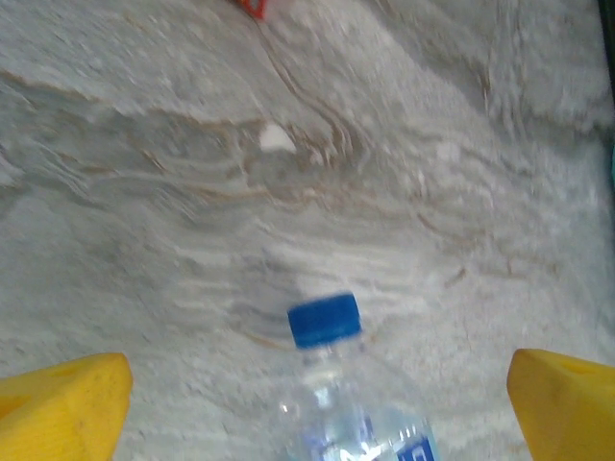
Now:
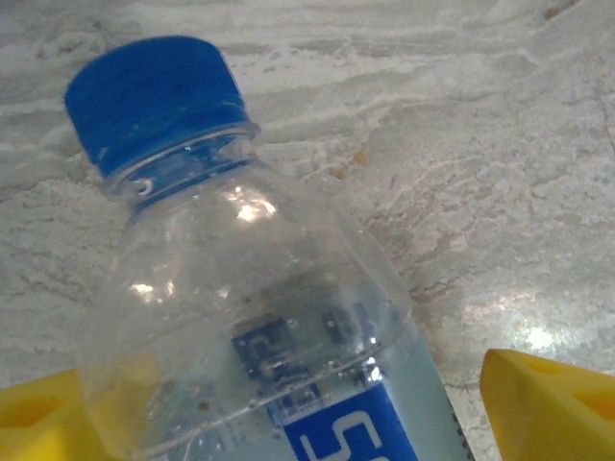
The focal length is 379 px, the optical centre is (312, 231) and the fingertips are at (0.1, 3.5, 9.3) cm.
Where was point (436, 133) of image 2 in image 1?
[404, 331]
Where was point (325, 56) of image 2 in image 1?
[363, 288]
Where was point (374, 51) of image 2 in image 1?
[382, 289]
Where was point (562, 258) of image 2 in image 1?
[452, 400]
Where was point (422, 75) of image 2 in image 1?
[400, 303]
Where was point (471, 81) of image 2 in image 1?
[418, 308]
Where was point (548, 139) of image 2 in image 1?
[446, 340]
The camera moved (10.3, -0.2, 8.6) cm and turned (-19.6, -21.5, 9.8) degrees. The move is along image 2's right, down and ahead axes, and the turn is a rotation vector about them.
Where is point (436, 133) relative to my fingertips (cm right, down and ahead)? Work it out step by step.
In image 1: (404, 331)
Lens distortion: small
With the camera's turn undone = (404, 331) rotated by (19.6, 21.5, -9.8) degrees = (582, 171)
Disparity in x = 582 - 436 = 146 px
Pixels from centre = 582 - 312 = 270 px
Depth = (focal length * move right - pixels from centre * move ahead) / disparity = (379 * 10.3 - 270 * 8.6) / 146 = (3903.7 - 2322) / 146 = 1581.7 / 146 = 10.8 cm
Right of the camera = (x - centre x) * depth / focal length = (436 - 312) * 10.8 / 379 = 3.5 cm
Down from the camera = (y - centre y) * depth / focal length = (133 - 231) * 10.8 / 379 = -2.8 cm
Offset = (right, down, depth) - fingertips = (3.5, -2.8, 10.8) - (0.1, 3.5, 9.3) = (3.4, -6.3, 1.5) cm
Would the fingertips close on that exact spot? no
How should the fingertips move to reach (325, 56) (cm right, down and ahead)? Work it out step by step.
In image 1: (363, 288)
Lens distortion: small
With the camera's turn undone = (363, 288) rotated by (19.6, 21.5, -9.8) degrees = (525, 130)
Disparity in x = 525 - 325 = 200 px
Pixels from centre = 525 - 312 = 213 px
Depth = (focal length * move right - pixels from centre * move ahead) / disparity = (379 * 10.3 - 213 * 8.6) / 200 = (3903.7 - 1831.8) / 200 = 2071.9 / 200 = 10.4 cm
Right of the camera = (x - centre x) * depth / focal length = (325 - 312) * 10.4 / 379 = 0.4 cm
Down from the camera = (y - centre y) * depth / focal length = (56 - 231) * 10.4 / 379 = -4.8 cm
Offset = (right, down, depth) - fingertips = (0.4, -4.8, 10.4) - (0.1, 3.5, 9.3) = (0.3, -8.3, 1.1) cm
Would the fingertips close on that exact spot? no
